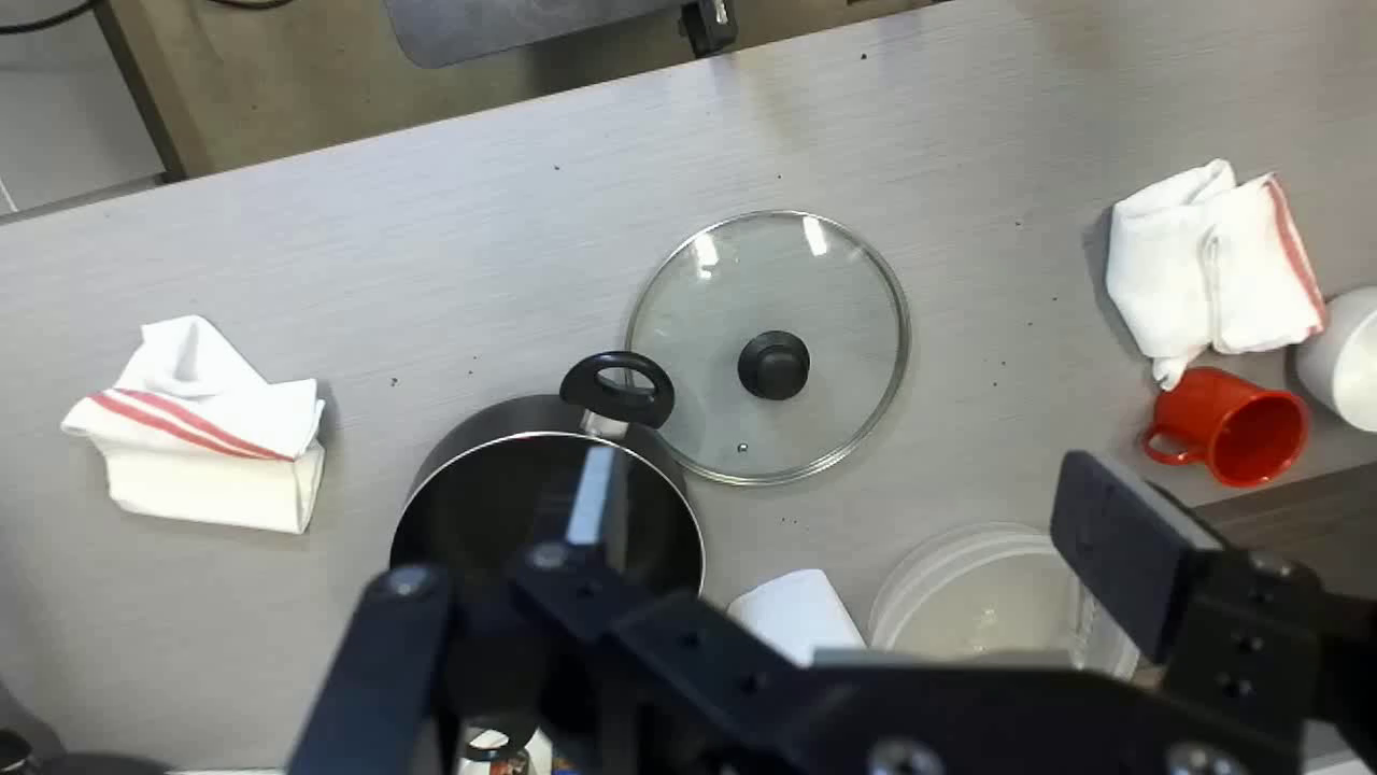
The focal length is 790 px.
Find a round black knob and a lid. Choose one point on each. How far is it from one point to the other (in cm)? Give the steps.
Round black knob: at (771, 364), depth ≈ 65.5 cm
Lid: at (771, 310), depth ≈ 67.1 cm
Gap in the image plane ≈ 4.6 cm
Depth gap = 67.1 - 65.5 = 1.6 cm
Straight-line distance = sqrt(gap in the image plane^2 + depth gap^2) = sqrt(4.6^2 + 1.6^2) = 4.9 cm
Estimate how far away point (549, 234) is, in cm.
63.1
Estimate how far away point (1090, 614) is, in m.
0.79
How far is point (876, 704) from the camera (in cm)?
8.1
